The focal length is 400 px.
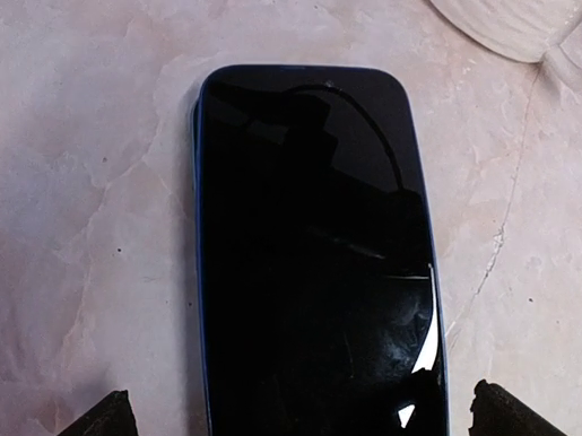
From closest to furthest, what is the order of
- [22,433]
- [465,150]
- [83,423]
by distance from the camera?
[83,423] < [22,433] < [465,150]

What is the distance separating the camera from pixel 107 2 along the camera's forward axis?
5.97 inches

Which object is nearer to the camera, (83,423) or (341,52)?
(83,423)

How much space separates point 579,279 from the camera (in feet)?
0.49

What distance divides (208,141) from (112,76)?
2.16 inches

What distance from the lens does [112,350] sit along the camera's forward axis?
11.3cm

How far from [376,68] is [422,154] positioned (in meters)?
0.04

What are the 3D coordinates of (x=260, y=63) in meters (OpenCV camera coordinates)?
(-0.012, -0.062, 0.153)

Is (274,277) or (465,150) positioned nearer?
(274,277)

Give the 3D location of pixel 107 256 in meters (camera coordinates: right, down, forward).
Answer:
(-0.060, 0.013, 0.121)

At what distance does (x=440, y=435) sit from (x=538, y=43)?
0.19 meters

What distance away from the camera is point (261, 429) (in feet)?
0.34

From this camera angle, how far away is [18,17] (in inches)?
5.61

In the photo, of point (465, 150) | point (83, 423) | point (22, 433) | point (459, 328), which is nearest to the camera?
point (83, 423)

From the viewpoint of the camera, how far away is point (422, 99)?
0.16 m

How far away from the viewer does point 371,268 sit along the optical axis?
12.4cm

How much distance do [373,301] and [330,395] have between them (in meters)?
0.03

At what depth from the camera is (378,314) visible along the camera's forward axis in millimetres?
121

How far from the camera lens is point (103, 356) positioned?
0.11 meters

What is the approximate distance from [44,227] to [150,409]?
0.230 ft

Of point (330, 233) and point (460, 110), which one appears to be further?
point (460, 110)

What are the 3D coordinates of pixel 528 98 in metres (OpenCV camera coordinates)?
(0.124, -0.062, 0.177)
